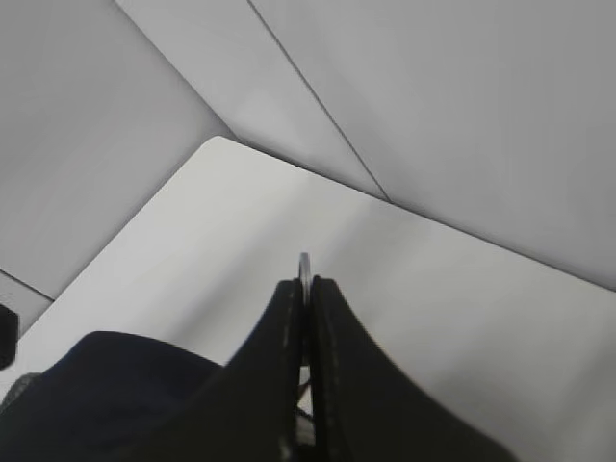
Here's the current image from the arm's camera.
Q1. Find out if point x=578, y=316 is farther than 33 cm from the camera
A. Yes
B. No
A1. B

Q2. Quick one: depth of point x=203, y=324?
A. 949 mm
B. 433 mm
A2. B

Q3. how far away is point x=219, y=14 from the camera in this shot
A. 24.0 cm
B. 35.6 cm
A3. B

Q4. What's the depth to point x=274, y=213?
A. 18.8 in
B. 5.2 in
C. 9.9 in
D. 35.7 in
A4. A

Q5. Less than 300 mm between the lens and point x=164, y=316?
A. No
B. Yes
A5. A

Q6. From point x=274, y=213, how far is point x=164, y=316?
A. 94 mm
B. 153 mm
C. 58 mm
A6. B

